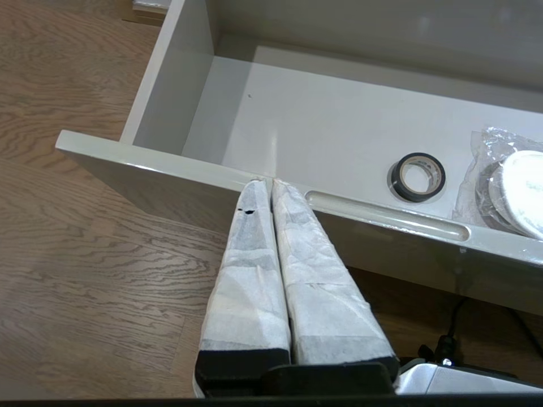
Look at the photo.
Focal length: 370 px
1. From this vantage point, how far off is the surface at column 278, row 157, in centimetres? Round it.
53cm
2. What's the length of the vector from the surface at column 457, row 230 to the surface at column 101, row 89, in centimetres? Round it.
103cm
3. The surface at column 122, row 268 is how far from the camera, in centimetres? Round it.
87cm
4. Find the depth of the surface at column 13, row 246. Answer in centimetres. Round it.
89cm
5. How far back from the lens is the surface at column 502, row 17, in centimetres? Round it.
44cm
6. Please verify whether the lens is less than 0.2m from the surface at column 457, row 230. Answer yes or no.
no
